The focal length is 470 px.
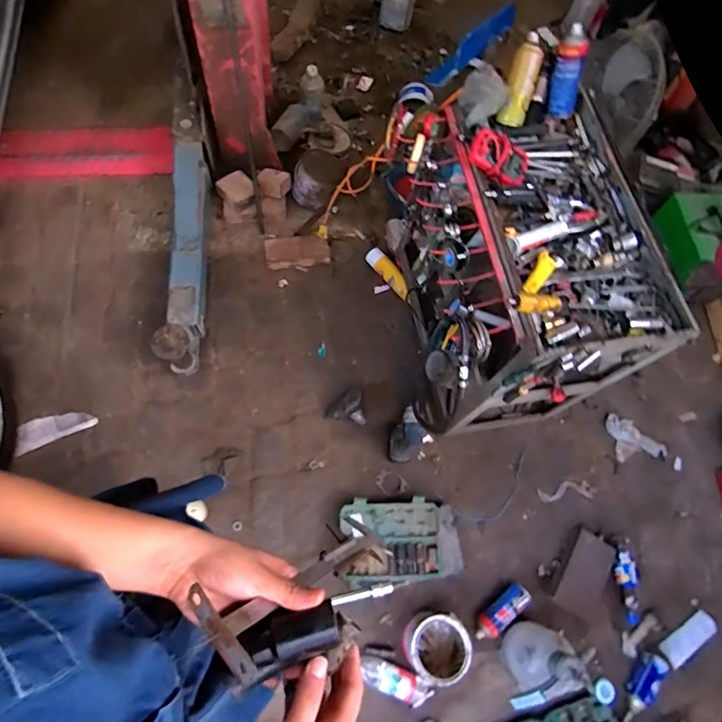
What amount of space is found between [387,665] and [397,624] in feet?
0.344

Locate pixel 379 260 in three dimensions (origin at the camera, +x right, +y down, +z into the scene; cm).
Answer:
(6.6, -36.2, 169.2)

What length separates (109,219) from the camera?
170.4 cm

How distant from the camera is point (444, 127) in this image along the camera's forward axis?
1.109m

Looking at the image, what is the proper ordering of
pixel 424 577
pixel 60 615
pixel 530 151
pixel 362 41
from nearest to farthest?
1. pixel 60 615
2. pixel 530 151
3. pixel 424 577
4. pixel 362 41

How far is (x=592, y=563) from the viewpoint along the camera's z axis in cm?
135.1

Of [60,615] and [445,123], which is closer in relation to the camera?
[60,615]

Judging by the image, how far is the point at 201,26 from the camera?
1343 mm

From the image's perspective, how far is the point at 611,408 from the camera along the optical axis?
1604mm

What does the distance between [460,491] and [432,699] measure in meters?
0.546

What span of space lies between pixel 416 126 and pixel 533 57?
0.286m

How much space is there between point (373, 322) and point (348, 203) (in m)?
0.508

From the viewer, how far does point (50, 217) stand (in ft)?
5.618

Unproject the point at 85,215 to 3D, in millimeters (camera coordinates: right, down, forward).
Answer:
(-1022, -541, 1741)

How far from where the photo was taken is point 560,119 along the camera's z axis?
1.130 meters

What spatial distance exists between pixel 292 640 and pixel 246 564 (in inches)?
2.71

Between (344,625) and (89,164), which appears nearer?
(344,625)

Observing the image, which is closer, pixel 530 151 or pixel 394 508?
pixel 530 151

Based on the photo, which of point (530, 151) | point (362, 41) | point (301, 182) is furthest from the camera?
point (362, 41)

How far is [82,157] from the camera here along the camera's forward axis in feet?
5.777

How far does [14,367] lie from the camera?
58.84 inches

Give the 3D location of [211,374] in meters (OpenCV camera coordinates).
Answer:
(-0.486, 0.044, 1.528)

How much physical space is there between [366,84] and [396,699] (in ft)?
7.554
